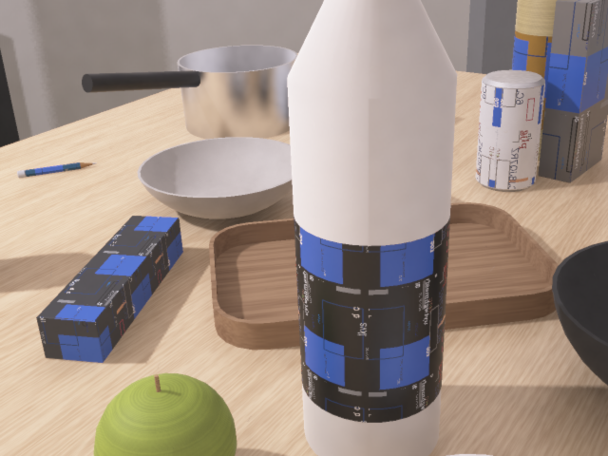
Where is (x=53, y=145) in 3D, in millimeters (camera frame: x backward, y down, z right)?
(-1034, -114, -346)

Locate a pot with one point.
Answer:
(219, 93)

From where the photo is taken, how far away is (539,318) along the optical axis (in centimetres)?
59.8

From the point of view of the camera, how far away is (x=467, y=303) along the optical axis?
58.1 cm

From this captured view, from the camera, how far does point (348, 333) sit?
411 millimetres

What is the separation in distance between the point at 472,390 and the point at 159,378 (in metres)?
0.23

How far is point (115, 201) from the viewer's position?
84.7 centimetres

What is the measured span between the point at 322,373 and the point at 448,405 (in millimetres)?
119

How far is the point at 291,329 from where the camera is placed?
56.8 centimetres

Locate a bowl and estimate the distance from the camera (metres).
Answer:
[219, 176], 0.878 metres

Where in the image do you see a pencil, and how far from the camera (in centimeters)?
(53,169), 93.3 centimeters

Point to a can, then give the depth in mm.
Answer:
(509, 129), 795 mm

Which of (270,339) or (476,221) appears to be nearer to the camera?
(270,339)

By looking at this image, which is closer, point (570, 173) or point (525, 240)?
point (525, 240)

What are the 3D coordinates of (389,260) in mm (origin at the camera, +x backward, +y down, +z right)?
(-388, 17, 44)

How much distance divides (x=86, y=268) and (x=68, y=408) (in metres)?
0.14

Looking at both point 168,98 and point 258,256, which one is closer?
point 258,256

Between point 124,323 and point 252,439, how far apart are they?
0.17 meters

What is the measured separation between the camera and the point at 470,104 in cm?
113.3

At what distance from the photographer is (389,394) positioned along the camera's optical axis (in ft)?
1.40

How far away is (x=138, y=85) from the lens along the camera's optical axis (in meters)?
0.92
